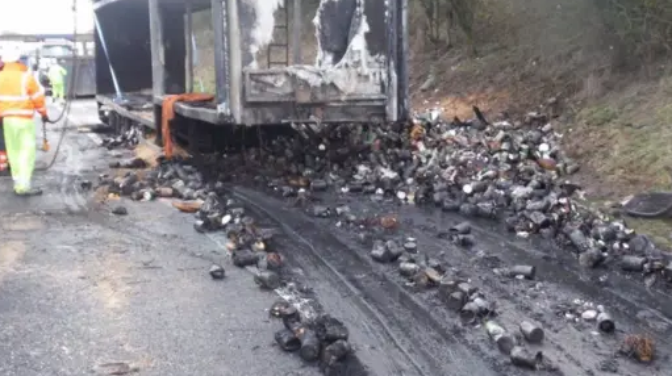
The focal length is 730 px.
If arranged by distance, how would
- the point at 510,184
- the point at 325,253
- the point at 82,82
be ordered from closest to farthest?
1. the point at 325,253
2. the point at 510,184
3. the point at 82,82

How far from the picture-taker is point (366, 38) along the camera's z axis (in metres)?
8.69

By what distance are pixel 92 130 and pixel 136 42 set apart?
228cm

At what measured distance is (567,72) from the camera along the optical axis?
11205 millimetres

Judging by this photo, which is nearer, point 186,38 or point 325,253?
point 325,253

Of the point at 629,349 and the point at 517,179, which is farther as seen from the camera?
the point at 517,179

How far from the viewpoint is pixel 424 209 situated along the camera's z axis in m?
7.48

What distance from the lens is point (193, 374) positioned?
12.3ft

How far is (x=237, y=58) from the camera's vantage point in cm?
819

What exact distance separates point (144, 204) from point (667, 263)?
529cm

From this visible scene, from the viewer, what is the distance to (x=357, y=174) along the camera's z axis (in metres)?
8.96

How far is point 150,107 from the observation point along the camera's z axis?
44.4ft

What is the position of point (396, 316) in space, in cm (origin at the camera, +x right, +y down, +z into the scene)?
(37, 79, 451)

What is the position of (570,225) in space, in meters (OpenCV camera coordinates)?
(2.06, 0.33, 6.39)

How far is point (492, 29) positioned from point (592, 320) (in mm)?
10689

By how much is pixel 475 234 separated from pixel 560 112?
471 cm

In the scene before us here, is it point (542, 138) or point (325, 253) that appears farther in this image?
point (542, 138)

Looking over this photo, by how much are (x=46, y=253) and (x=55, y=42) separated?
27.8 m

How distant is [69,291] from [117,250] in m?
1.08

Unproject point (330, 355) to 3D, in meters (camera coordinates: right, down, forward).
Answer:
(-0.03, 0.88, 3.83)

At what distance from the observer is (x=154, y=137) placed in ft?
39.9

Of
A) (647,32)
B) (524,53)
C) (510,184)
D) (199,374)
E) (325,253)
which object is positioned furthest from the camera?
(524,53)

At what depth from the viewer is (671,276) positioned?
201 inches
